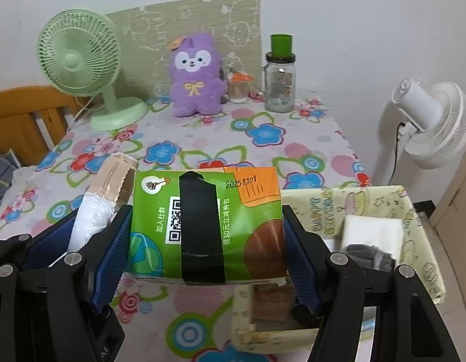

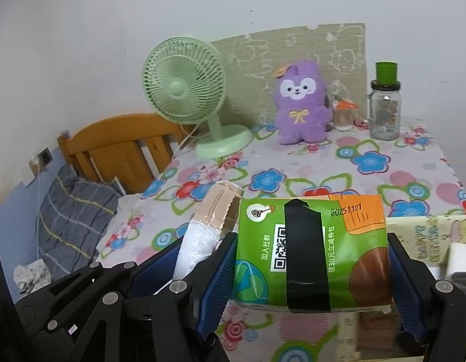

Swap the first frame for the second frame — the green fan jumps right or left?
right
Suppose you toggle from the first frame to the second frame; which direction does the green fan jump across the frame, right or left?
right
